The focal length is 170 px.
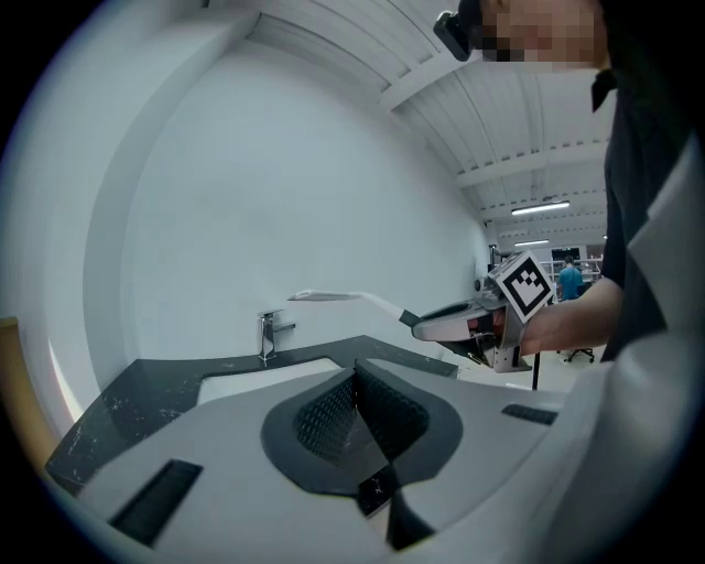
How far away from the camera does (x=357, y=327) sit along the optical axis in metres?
0.842

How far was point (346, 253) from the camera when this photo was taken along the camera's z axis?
31.48 inches

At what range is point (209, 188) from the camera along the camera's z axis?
0.431 metres

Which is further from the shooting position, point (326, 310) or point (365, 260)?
point (365, 260)

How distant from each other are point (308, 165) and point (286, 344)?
2.613 feet

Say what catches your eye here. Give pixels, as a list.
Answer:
- squeegee (329, 296)

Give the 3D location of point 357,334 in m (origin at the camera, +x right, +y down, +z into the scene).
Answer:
(0.020, 0.276, 0.842)

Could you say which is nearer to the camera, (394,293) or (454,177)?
(394,293)

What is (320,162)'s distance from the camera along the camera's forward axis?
0.698 meters

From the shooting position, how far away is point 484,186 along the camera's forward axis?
1.816 metres

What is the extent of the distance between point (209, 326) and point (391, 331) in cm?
92.6

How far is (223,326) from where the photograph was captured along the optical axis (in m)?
0.483

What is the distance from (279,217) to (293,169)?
9.50 inches

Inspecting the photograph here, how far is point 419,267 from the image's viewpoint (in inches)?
46.65

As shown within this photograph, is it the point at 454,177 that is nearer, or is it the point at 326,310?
the point at 326,310

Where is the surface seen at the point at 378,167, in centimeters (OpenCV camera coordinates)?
(15.8, -72.8, 93.8)

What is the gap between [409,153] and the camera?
1161 mm

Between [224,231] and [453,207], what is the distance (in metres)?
2.083
